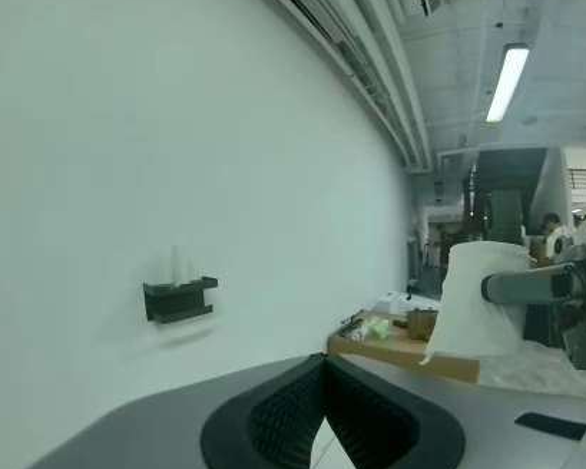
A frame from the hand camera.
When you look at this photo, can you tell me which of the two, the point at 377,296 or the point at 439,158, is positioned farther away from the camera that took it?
point at 439,158
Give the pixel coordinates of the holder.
178,300
